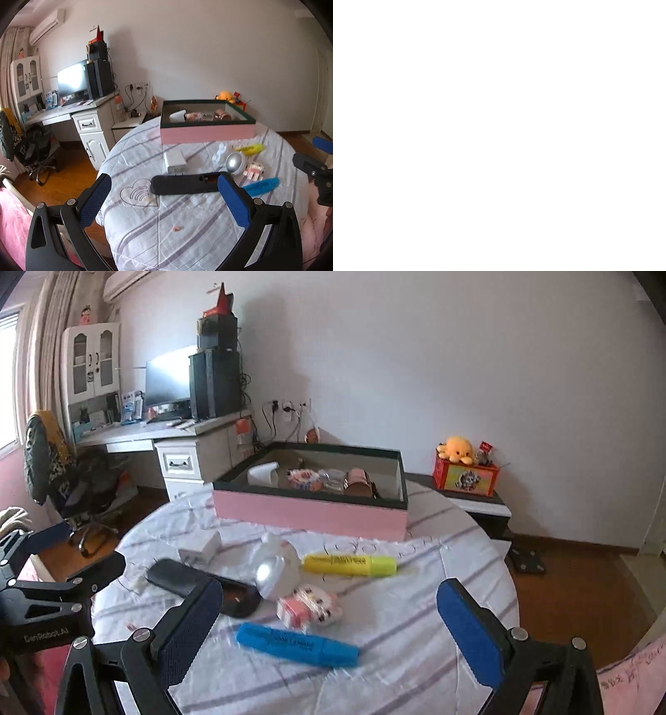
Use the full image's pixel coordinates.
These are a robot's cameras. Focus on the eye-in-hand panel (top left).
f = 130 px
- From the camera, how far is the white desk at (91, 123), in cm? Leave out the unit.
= 96.9
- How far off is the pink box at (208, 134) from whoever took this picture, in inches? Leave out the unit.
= 12.7
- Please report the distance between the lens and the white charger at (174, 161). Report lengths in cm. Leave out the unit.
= 24.5
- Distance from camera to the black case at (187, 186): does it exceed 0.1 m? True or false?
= True.
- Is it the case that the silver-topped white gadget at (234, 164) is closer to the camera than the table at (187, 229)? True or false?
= False.
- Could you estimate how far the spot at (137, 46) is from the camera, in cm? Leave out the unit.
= 111.2
